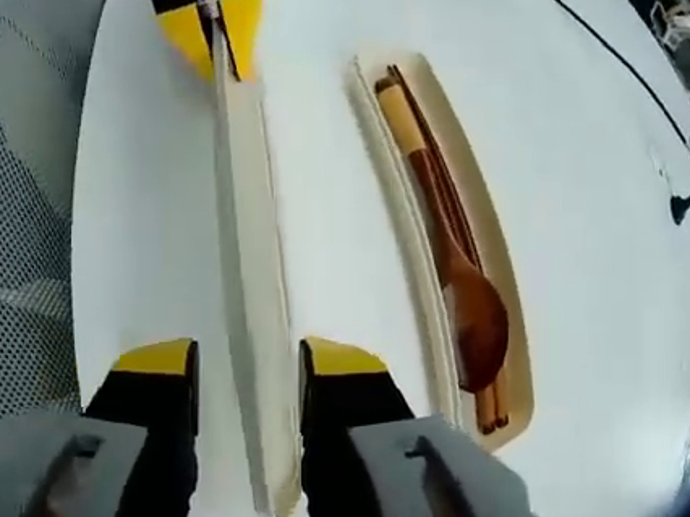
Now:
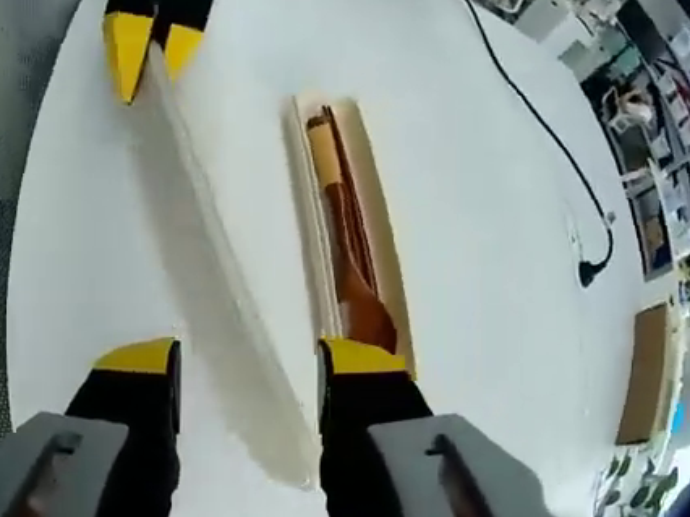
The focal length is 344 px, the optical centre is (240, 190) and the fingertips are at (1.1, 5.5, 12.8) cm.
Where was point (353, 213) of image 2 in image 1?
[445, 183]
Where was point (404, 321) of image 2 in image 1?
[514, 301]
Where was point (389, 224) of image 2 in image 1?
[487, 193]
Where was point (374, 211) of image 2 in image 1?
[467, 176]
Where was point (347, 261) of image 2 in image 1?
[446, 239]
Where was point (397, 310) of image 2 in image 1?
[507, 290]
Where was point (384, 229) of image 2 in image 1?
[482, 199]
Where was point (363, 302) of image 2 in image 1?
[469, 283]
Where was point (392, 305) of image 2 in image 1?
[501, 285]
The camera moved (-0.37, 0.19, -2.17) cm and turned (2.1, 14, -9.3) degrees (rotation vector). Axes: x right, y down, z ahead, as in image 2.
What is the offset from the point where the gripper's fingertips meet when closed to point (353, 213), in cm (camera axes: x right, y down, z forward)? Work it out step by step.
Match in image 1: (445, 183)
Lens distortion: too large to triangulate
Estimated depth ≈ 21.4 cm
Right of the camera ≈ 7.4 cm
Down from the camera ≈ 1.4 cm
Offset = (right, down, depth) - fingertips = (7.4, 1.4, 21.4) - (1.1, 5.5, 12.8) = (6.3, -4.1, 8.6) cm
Between the fingers? no
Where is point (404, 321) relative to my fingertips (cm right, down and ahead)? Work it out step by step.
Match in image 1: (514, 301)
Lens distortion: too large to triangulate
Estimated depth ≈ 17.4 cm
Right of the camera ≈ 9.6 cm
Down from the camera ≈ 7.7 cm
Offset = (right, down, depth) - fingertips = (9.6, 7.7, 17.4) - (1.1, 5.5, 12.8) = (8.5, 2.2, 4.6) cm
Between the fingers? no
